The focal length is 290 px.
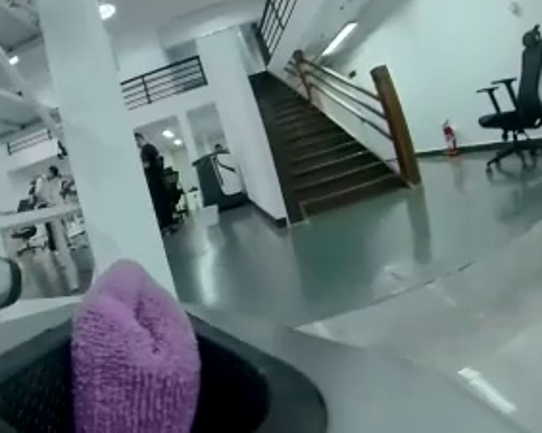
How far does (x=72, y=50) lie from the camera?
0.802 metres

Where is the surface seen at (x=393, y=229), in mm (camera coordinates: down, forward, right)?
(105, 2163, 850)

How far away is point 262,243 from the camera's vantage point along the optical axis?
261.9 cm

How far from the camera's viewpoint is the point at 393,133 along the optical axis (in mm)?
3176

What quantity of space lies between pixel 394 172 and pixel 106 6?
6.625 metres

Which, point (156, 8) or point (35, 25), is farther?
point (156, 8)

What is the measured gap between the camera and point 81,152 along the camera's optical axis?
0.870 m

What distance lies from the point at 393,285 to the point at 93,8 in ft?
6.118

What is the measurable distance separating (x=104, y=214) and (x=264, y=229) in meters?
2.217

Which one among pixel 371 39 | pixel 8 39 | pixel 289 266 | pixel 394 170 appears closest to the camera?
pixel 8 39

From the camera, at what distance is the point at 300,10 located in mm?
3796

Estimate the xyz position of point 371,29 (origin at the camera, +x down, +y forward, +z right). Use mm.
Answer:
(-2879, 4441, 1877)

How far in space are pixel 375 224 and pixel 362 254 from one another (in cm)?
59.0

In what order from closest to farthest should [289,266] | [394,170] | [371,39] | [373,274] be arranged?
[373,274], [289,266], [394,170], [371,39]

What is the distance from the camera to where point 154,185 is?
432.8cm

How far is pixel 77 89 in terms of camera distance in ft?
2.726

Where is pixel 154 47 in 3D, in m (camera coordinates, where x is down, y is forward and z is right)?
(-4.150, 5.916, -2.569)

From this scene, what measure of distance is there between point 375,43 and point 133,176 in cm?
494.7

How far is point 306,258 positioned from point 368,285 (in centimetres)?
60.3

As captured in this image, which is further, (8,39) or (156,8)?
(156,8)

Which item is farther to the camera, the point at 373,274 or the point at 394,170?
the point at 394,170

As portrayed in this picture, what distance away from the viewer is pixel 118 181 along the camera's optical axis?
945 millimetres

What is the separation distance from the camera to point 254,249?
2529 millimetres
